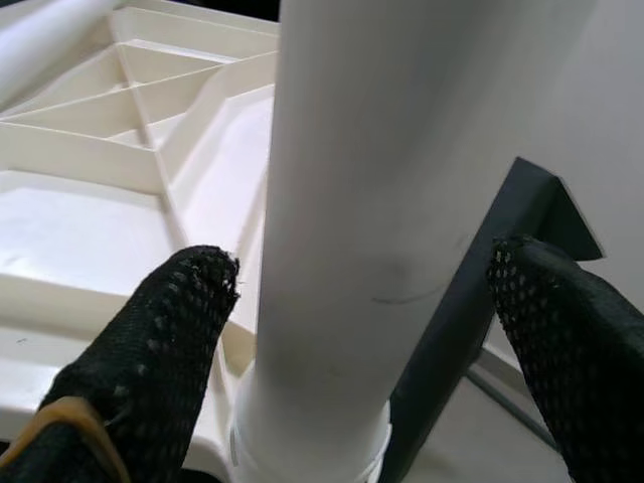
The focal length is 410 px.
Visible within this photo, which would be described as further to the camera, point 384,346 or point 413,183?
point 384,346

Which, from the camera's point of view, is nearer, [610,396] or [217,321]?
[610,396]

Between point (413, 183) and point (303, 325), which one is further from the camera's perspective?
point (303, 325)

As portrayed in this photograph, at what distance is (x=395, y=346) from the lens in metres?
0.088

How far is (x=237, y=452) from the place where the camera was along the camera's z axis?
120 mm

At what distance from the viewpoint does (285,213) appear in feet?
0.239

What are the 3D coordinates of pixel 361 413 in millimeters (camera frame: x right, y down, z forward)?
(11, 43, 99)

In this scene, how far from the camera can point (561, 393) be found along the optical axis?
6.9 cm

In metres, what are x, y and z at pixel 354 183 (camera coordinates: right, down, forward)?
(0.005, -0.008, 0.060)

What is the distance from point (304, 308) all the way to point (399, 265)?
0.070ft

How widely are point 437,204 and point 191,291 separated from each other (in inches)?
1.91

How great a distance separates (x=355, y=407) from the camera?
0.096 m

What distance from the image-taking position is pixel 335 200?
6.3 cm

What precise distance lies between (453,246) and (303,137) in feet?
0.125

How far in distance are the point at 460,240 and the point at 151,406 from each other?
0.205 feet

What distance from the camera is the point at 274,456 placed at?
10.7cm

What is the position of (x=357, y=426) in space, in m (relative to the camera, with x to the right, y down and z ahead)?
(0.010, 0.048, 0.103)

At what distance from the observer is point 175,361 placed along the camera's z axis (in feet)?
0.221

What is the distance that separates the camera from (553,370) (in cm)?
7.2

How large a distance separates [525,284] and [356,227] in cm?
4.3

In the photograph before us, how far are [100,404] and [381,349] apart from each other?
5.3 cm
